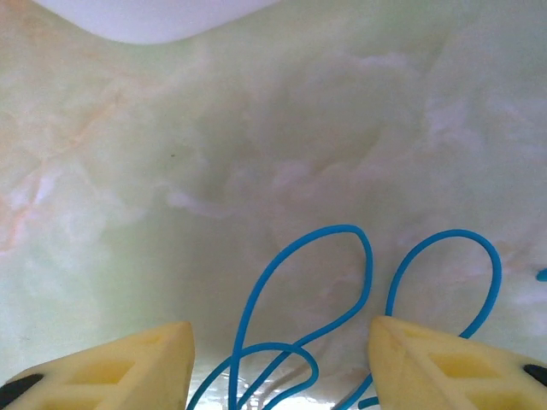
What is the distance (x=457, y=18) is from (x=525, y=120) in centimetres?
3.3

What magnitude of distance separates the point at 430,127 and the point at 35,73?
12.6cm

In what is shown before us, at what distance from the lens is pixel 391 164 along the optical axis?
3.69 inches

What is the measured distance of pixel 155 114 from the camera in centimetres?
10.4

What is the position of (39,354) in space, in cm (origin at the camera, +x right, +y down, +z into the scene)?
(-8.0, 5.1, 11.2)

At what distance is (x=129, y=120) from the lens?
0.105m

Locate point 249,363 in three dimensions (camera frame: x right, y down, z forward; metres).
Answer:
(-0.008, 0.048, 0.101)

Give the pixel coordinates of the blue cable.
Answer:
[371, 263]

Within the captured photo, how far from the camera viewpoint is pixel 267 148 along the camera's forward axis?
0.099 metres

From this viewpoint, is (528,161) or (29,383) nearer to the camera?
(29,383)

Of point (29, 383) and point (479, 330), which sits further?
point (479, 330)

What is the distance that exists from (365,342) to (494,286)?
0.039 metres

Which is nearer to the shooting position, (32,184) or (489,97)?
(489,97)

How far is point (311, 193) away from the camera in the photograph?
97 millimetres

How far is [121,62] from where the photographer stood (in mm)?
105

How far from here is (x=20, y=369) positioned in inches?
4.47

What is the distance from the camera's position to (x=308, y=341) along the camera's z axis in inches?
3.87

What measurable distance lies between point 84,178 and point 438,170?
10.9 cm
